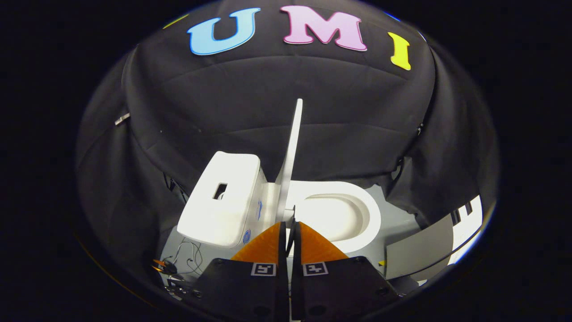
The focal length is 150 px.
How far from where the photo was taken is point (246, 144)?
2.362 ft

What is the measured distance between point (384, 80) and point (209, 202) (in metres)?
0.919

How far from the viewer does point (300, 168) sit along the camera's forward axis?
904mm

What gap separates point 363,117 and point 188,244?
4.820 feet

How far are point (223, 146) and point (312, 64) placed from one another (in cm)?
62.1

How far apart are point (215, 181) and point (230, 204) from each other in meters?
0.120

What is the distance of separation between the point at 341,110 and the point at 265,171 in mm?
581

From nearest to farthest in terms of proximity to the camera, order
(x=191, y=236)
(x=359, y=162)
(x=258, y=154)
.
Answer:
(x=191, y=236), (x=258, y=154), (x=359, y=162)

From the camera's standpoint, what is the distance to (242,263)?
0.065 m

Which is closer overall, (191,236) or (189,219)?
(191,236)

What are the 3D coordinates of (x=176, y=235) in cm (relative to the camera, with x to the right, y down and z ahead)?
(-89.4, 62.1, 76.7)

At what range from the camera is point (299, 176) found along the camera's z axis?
3.156 ft

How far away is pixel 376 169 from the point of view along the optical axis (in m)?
0.980

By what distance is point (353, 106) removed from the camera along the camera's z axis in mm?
600

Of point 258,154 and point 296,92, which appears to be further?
point 258,154

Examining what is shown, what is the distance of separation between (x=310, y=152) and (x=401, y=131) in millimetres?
625

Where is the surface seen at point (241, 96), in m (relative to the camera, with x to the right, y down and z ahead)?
(-0.203, -0.339, 0.528)

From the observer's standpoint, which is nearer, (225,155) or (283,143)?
(225,155)

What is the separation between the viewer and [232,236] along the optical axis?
304 mm

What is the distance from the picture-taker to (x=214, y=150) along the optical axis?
72.1cm

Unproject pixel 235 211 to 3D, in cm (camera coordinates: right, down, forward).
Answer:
(-14.5, 13.9, 36.2)

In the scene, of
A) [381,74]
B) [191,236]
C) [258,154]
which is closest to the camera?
[191,236]

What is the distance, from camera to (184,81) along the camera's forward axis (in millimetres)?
403
